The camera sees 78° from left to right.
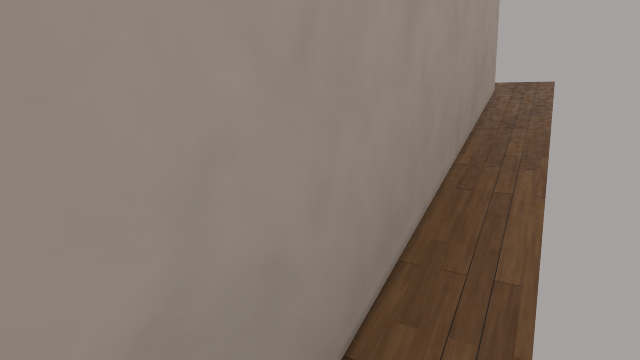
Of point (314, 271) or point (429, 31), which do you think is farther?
point (429, 31)

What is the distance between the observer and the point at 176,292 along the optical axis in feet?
2.14

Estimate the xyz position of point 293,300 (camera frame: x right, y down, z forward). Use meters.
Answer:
(-0.066, 0.302, 0.983)

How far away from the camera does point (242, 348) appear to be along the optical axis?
2.699ft

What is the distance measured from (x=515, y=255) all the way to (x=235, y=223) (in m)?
1.35

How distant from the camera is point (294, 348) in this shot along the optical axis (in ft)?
3.32

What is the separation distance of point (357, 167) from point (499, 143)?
1.93 meters

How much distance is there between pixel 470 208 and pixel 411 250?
48.3cm

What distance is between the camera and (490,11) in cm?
332.7

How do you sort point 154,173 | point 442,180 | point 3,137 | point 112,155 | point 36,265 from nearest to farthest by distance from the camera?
point 3,137 < point 36,265 < point 112,155 < point 154,173 < point 442,180

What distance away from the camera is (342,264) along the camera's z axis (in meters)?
1.22

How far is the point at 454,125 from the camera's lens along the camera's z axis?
98.27 inches

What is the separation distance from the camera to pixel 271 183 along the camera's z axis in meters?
0.85

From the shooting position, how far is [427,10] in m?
1.73

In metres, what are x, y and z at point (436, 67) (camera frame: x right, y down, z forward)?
(0.583, -0.563, 1.966)

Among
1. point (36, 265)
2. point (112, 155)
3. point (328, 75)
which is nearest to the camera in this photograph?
point (36, 265)

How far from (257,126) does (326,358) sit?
771 mm

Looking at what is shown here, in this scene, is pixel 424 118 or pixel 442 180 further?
pixel 442 180

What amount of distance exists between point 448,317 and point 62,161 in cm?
129.7

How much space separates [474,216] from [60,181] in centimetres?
185.0

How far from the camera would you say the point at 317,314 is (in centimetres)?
110.5

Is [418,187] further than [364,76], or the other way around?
[418,187]

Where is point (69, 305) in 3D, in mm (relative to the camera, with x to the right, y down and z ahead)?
(-320, 160, 501)
